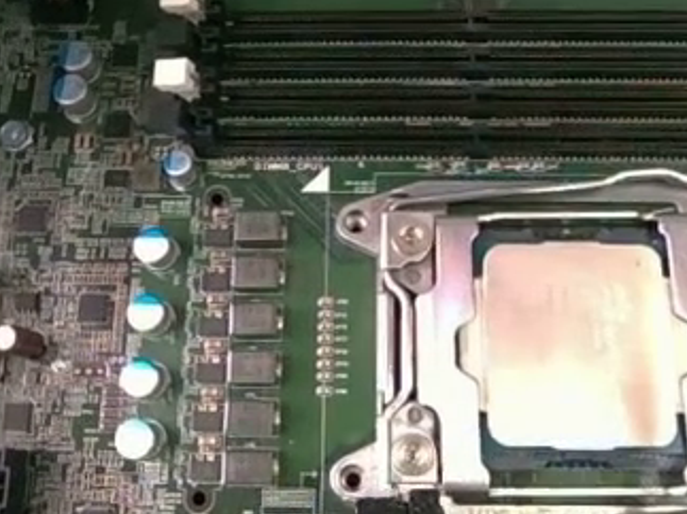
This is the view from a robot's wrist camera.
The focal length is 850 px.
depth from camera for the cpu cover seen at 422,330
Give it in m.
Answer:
It's roughly 0.181 m from the lens.
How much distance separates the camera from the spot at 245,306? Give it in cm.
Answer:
Around 18.4 cm.
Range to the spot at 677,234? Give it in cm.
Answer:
Roughly 18.3 cm.
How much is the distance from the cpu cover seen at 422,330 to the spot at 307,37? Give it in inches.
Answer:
It's about 3.0 in.
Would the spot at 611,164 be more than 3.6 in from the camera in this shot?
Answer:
yes
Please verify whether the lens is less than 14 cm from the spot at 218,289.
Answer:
no
